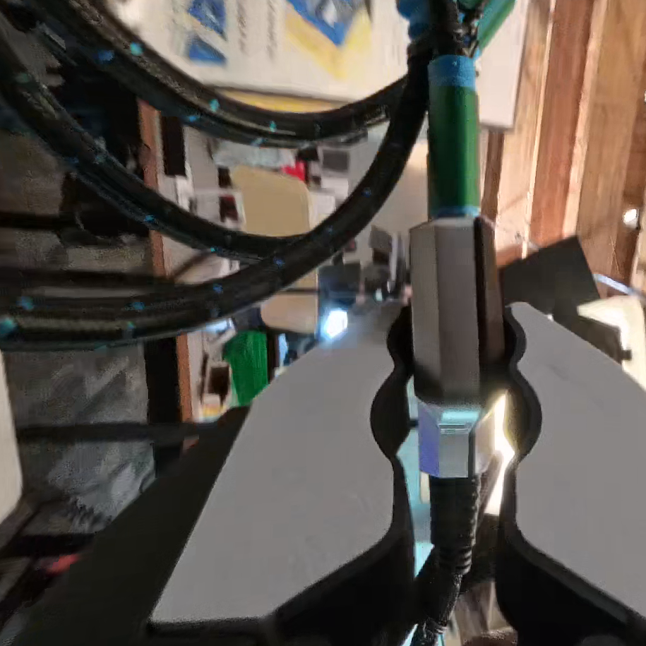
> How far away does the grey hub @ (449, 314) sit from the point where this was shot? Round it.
About 0.11 meters from the camera.
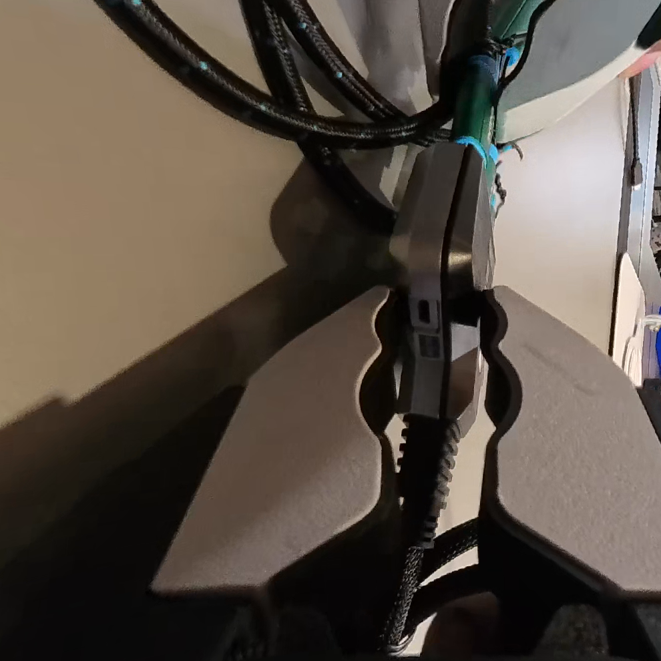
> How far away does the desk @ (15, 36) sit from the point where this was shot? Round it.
About 0.10 meters from the camera.
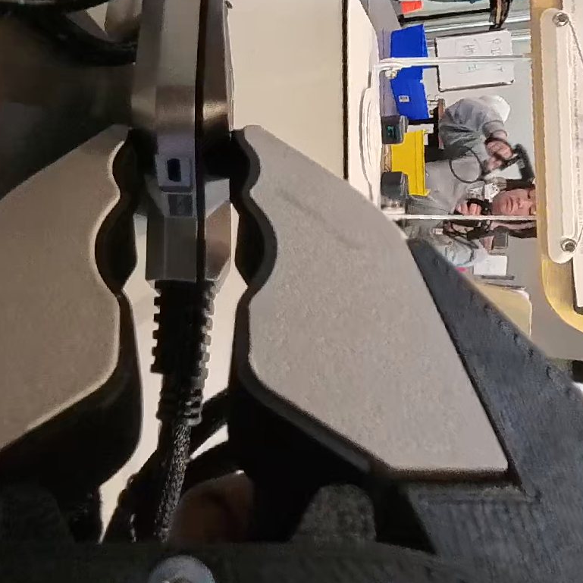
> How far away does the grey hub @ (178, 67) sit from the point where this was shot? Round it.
About 0.11 meters from the camera.
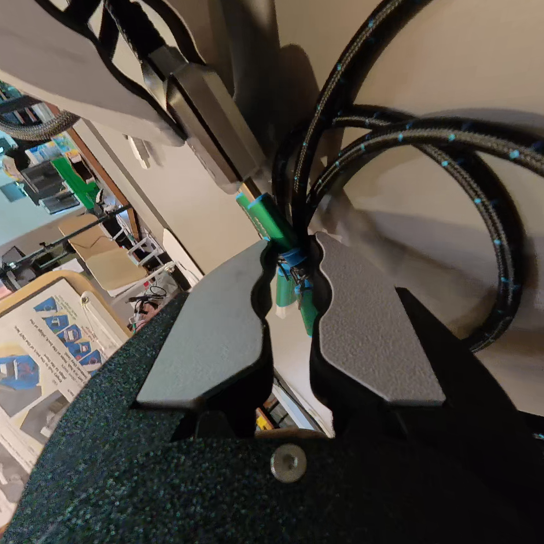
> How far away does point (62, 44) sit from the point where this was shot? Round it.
About 0.09 meters from the camera.
